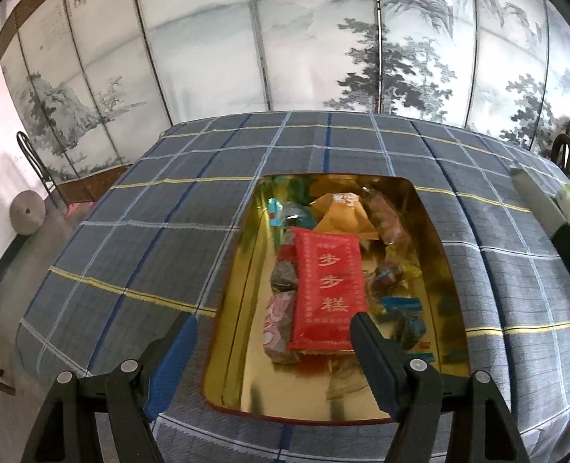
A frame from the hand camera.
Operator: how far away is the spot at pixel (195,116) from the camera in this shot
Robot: 106.2cm
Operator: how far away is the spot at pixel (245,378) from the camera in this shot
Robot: 16.7cm
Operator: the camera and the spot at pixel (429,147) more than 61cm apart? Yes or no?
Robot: no
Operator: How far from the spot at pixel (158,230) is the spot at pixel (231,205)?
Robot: 10.6cm
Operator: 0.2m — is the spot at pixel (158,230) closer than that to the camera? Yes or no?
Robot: no
